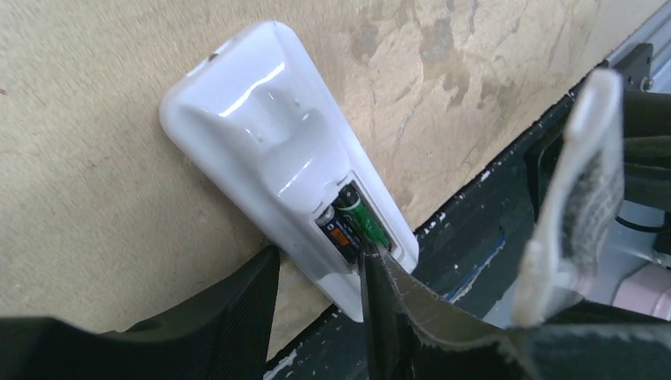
Work out how far the point at column 107, row 6 is from the camera's viewpoint. Use centimetres. Digits only.

9.7

Work out how far the point at column 381, row 234 is from the camera's viewpoint. Use centimetres. Digits only.

15.7

Work out how far the point at column 547, row 66 is from the camera's viewpoint. Use centimetres. Digits only.

24.6

Work out how far the point at column 278, row 72 is from the camera's viewpoint. Use centimetres. Digits only.

10.9

